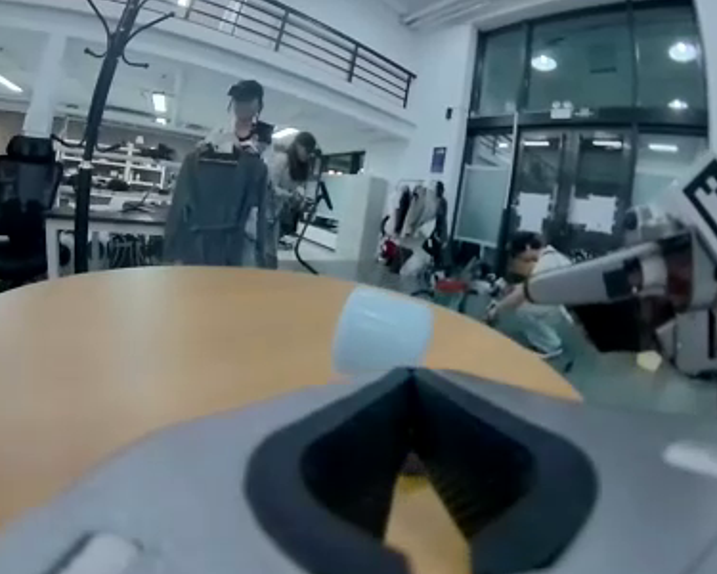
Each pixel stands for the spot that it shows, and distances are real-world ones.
Distance (pixel (369, 264), pixel (507, 33)): 14.0 ft
pixel (459, 272) range from camera: 11.9 ft
pixel (369, 264) distance from viewpoint: 15.0 ft
pixel (654, 215) range from camera: 0.5 ft
pixel (633, 131) depth value: 6.5 ft
depth order pixel (436, 196) vs pixel (456, 339) - farther: pixel (436, 196)
point-to-point distance pixel (436, 196)–pixel (456, 339): 11.8 ft
distance between pixel (633, 131) and pixel (459, 272): 9.0 ft
